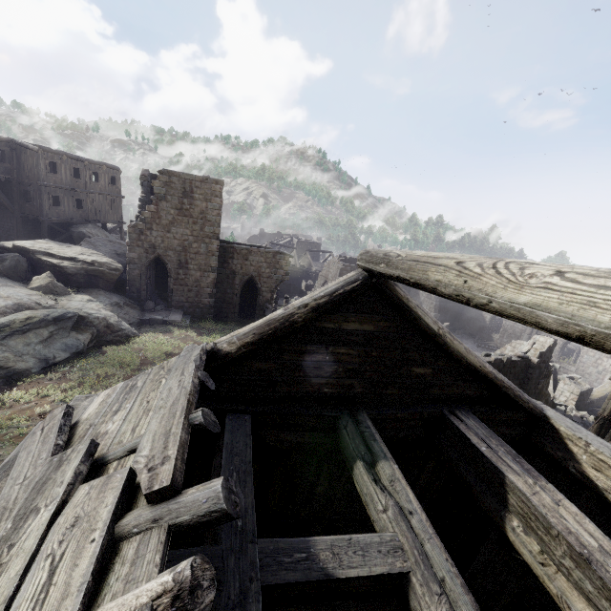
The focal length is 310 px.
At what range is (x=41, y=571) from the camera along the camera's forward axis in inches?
75.7

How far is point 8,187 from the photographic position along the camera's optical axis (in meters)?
25.6

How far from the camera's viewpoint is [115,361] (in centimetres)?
1370

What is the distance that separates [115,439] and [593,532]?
5726 millimetres

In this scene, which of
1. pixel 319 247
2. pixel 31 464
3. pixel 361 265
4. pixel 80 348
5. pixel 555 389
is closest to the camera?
pixel 31 464

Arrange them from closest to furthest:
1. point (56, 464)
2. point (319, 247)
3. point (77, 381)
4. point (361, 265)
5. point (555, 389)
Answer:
point (56, 464), point (361, 265), point (77, 381), point (555, 389), point (319, 247)

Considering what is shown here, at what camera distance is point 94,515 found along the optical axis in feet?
7.18

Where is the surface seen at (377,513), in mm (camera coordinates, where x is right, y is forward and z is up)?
(872, 3697, -2513)

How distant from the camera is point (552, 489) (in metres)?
4.29

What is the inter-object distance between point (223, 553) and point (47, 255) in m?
23.6

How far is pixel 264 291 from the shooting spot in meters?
25.8

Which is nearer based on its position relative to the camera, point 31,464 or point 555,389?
point 31,464

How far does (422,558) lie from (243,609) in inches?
72.1

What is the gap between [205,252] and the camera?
74.1 ft

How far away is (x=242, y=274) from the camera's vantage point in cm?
2492

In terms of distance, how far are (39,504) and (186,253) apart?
851 inches

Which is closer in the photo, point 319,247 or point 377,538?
point 377,538

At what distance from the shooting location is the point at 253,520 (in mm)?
3227

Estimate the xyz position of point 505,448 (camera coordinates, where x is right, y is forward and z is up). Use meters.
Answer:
(3.26, 4.98, -2.32)

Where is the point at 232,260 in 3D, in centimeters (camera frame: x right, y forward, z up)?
(-583, 2438, 362)

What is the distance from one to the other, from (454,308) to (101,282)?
40.6 metres

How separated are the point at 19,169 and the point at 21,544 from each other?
34273 mm

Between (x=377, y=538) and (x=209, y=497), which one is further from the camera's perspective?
(x=377, y=538)
